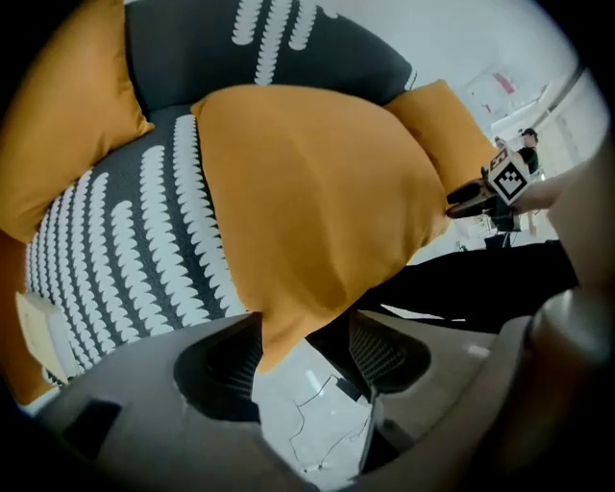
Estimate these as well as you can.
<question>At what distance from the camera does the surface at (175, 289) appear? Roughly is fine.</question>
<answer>Approx. 17 centimeters</answer>
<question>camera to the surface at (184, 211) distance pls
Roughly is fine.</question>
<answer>Approx. 19 centimeters</answer>
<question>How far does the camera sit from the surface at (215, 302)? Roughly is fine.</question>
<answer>Approx. 20 centimeters</answer>
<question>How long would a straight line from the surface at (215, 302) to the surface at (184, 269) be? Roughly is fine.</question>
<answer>Approx. 7 centimeters</answer>
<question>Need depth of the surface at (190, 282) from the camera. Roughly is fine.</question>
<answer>Approx. 18 centimeters</answer>
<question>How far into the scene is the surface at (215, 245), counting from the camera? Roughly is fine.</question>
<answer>Approx. 21 centimeters</answer>
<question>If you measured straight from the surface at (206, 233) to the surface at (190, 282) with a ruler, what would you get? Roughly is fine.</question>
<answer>Approx. 8 centimeters</answer>
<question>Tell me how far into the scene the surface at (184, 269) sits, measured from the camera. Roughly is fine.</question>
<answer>Approx. 18 centimeters</answer>
